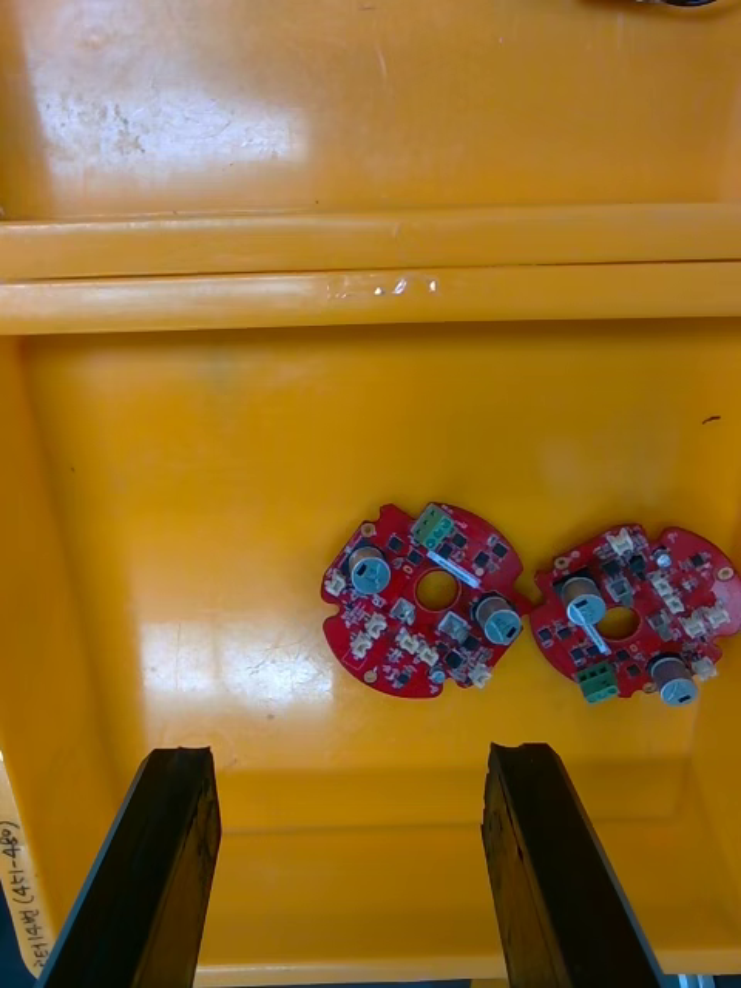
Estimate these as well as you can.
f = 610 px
[request] If someone accidentally deleted half the image and the green connector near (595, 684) survived, which half went, left or right?
[reply] left
[request] Viewed in portrait after an anticlockwise quarter-turn, does the green connector lie toward the bottom or top?
[reply] top
[request] Would a positive result for the width of the green connector minus the width of the circuit board near (392, 639) indicate a calculation mistake?
[reply] yes
[request] If the circuit board near (392, 639) were used as a stand-in for the size of the green connector, would that overestimate or underestimate the size of the green connector?
[reply] overestimate
